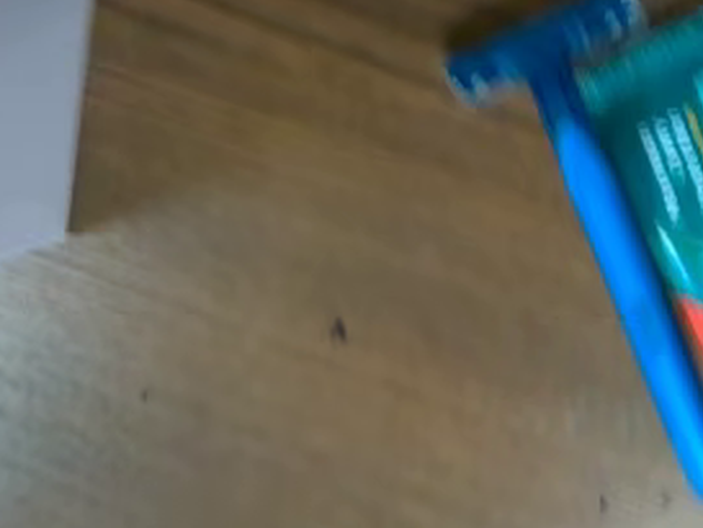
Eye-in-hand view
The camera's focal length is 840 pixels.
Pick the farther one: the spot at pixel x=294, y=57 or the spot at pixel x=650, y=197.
The spot at pixel x=294, y=57 is the more distant one.
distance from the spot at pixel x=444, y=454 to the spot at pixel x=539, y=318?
roughly 4.5 centimeters
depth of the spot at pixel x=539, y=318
It's roughly 19.6 centimeters from the lens.
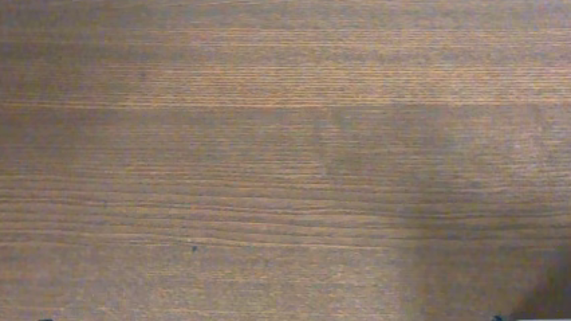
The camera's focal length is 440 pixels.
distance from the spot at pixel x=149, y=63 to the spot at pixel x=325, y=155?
roughly 15.9 centimeters
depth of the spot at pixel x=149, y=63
It's roughly 35.1 centimeters from the lens.
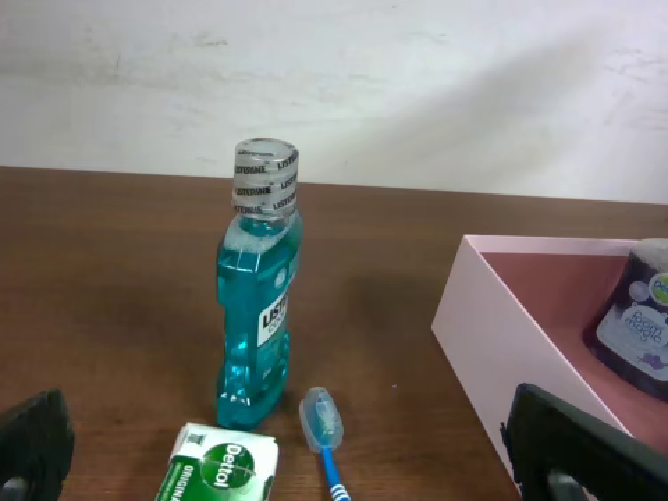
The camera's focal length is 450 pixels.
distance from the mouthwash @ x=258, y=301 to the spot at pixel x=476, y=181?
roughly 52.3 centimeters
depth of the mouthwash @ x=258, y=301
It's roughly 22.6 centimeters from the lens.
